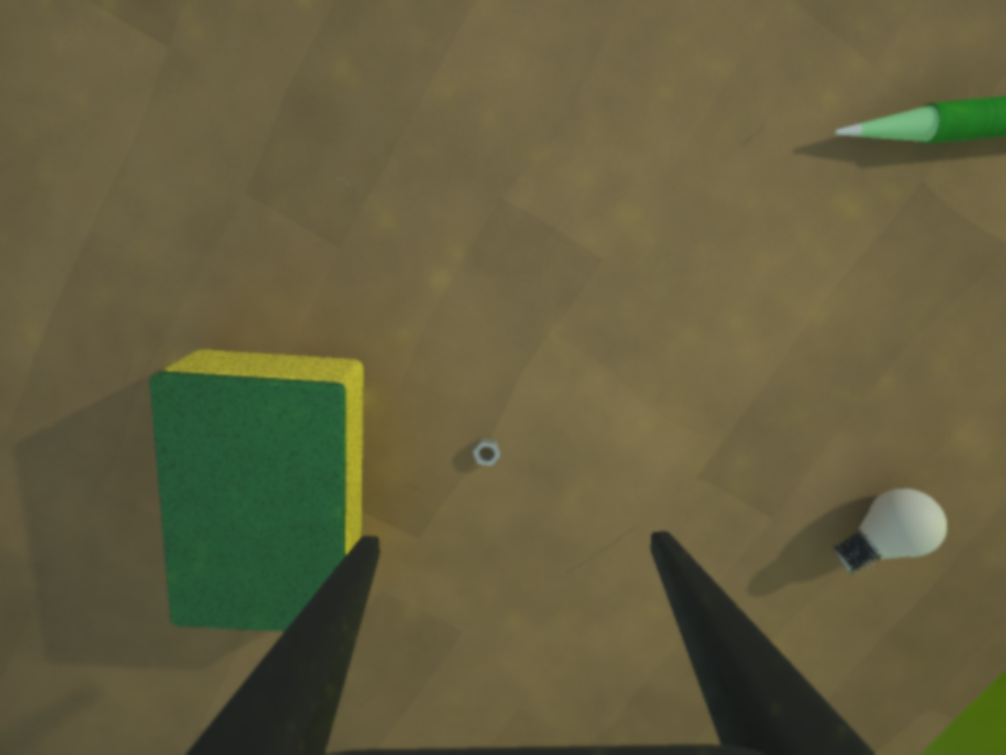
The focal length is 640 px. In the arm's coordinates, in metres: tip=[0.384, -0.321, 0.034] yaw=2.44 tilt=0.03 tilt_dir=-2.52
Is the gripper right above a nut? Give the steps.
Nut: pixel (486, 458)
Spot straight below the gripper: (506, 405)
Gap right in the picture ≈ -0.008 m
Gap up in the picture ≈ -0.022 m
Picture right, in the arm's axes = (cos(yaw), sin(yaw)) = (cos(2.44), sin(2.44)) = (-0.764, 0.645)
Picture up, in the arm's axes = (-sin(yaw), cos(yaw)) = (-0.645, -0.764)
Move = gap right × picture right + gap up × picture up = -0.008 × (-0.764, 0.645) + (-0.022) × (-0.645, -0.764) = (0.020, 0.012) m
New position = tip + move = (0.384, -0.321) + (0.020, 0.012) = (0.404, -0.309) m
Length of the move = √(0.020² + 0.012²) = 0.023 m
Lined up (within 0.02 m)? 0.023 ≥ 0.02, so no
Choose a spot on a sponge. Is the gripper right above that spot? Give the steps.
Sponge: pixel (255, 482)
Spot straight below the gripper: (506, 405)
Gap right in the picture ≈ -0.090 m
Gap up in the picture ≈ -0.014 m
Picture right, in the arm's axes = (cos(yaw), sin(yaw)) = (cos(2.44), sin(2.44)) = (-0.764, 0.645)
Picture up, in the arm's axes = (-sin(yaw), cos(yaw)) = (-0.645, -0.764)
Move = gap right × picture right + gap up × picture up = -0.090 × (-0.764, 0.645) + (-0.014) × (-0.645, -0.764) = (0.078, -0.047) m
New position = tip + move = (0.384, -0.321) + (0.078, -0.047) = (0.462, -0.368) m
Length of the move = √(0.078² + (-0.047)²) = 0.091 m
Lined up (within 0.02 m)? 0.091 ≥ 0.02, so no
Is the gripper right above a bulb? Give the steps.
Bulb: pixel (893, 530)
Spot straight below the gripper: (506, 405)
Gap right in the picture ≈ 0.154 m
Gap up in the picture ≈ -0.047 m
Picture right, in the arm's axes = (cos(yaw), sin(yaw)) = (cos(2.44), sin(2.44)) = (-0.764, 0.645)
Picture up, in the arm's axes = (-sin(yaw), cos(yaw)) = (-0.645, -0.764)
Move = gap right × picture right + gap up × picture up = 0.154 × (-0.764, 0.645) + (-0.047) × (-0.645, -0.764) = (-0.087, 0.135) m
New position = tip + move = (0.384, -0.321) + (-0.087, 0.135) = (0.297, -0.186) m
Length of the move = √((-0.087)² + 0.135²) = 0.161 m
Lined up (within 0.02 m)? 0.161 ≥ 0.02, so no
